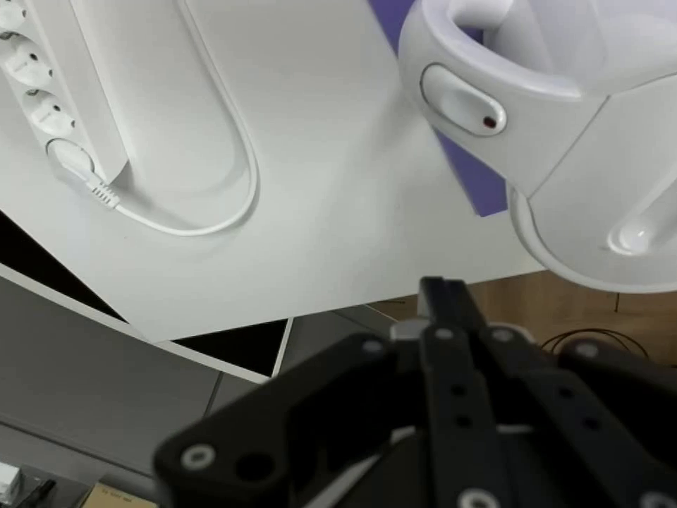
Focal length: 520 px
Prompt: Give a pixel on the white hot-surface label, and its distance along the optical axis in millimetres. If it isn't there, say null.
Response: null

Prompt: Locate an oval switch and estimate the distance from the camera (millimetres). If it isn't there, say null.
Response: [458, 98], 203 mm

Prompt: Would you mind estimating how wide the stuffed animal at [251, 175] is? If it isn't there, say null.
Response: null

